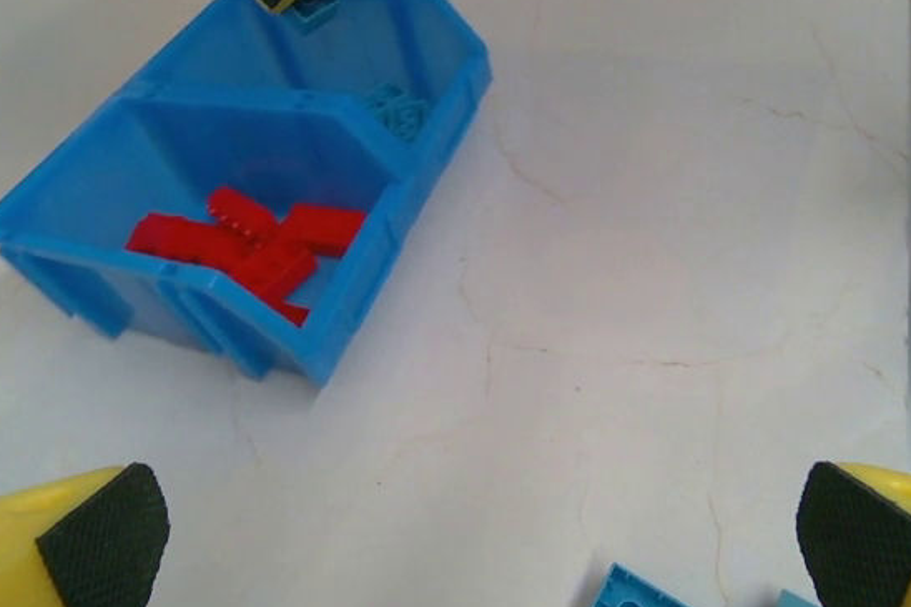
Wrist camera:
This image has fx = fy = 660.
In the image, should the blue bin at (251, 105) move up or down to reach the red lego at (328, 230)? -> down
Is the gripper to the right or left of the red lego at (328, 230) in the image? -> right
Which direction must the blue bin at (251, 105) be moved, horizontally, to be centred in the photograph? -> right
